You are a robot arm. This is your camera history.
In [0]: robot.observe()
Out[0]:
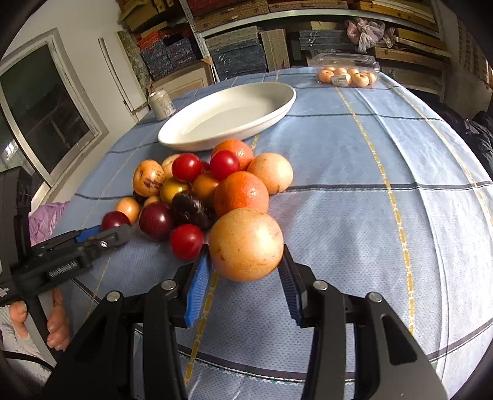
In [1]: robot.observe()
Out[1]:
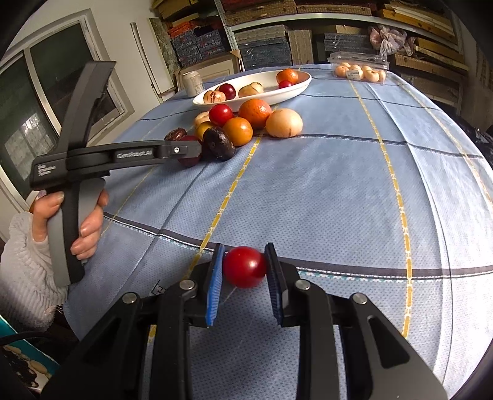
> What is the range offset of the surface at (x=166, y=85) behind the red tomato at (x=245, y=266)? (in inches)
51.2 inches.
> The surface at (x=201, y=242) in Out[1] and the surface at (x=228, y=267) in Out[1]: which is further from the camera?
The surface at (x=201, y=242) in Out[1].
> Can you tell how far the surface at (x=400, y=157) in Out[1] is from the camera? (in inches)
6.0 inches.
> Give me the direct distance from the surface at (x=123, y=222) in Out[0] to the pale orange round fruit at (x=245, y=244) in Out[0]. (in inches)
6.1 inches.
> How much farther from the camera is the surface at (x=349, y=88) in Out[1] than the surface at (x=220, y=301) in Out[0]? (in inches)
7.5 inches.
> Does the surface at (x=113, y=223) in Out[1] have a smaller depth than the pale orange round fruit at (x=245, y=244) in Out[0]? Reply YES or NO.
NO.
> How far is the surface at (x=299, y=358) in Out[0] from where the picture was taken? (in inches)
3.5 inches.
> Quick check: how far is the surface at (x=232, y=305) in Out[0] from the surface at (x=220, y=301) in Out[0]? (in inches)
0.4 inches.
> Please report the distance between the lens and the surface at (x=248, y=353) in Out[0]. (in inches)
3.9 inches.
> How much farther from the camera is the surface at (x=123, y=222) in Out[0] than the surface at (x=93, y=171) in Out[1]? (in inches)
2.8 inches.
